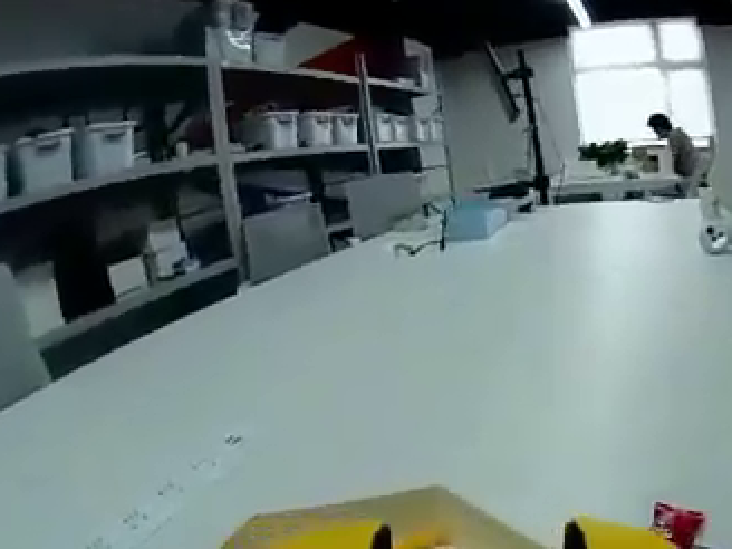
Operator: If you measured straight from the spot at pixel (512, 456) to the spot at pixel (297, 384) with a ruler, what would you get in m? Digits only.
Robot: 0.28
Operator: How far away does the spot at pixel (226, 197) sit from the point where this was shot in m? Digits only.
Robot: 2.42
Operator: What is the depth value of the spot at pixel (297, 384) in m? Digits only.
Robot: 0.52
